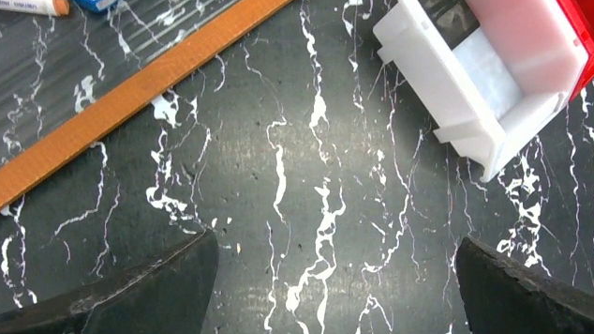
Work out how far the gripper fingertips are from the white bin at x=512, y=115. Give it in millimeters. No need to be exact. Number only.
308
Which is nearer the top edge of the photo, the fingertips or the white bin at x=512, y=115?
the white bin at x=512, y=115
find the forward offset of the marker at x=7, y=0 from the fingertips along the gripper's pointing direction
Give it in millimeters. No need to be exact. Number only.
188
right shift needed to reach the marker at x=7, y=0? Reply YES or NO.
NO
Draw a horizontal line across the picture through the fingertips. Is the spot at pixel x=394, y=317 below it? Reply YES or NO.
YES
